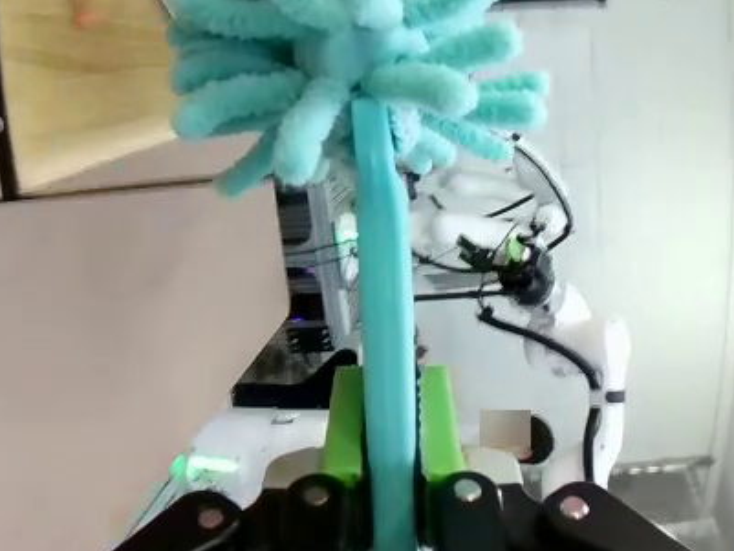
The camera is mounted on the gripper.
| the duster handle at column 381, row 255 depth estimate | 0.119 meters |
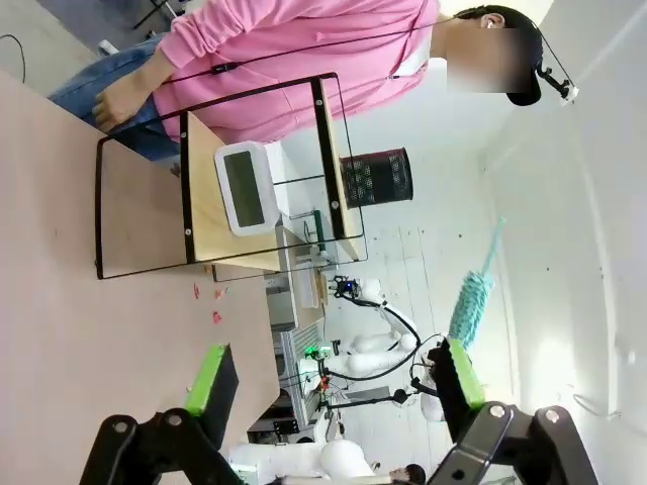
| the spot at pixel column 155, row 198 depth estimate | 0.615 meters |
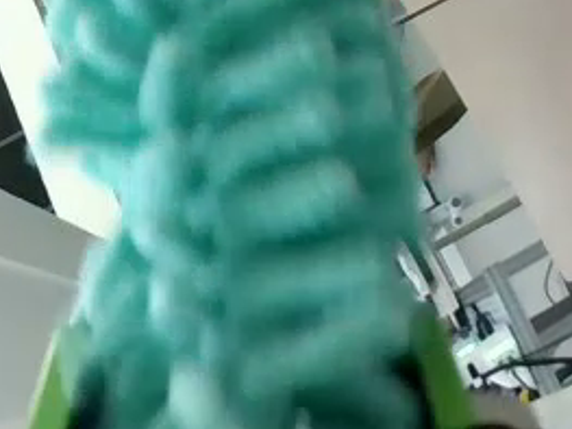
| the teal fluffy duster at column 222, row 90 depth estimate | 0.110 meters |
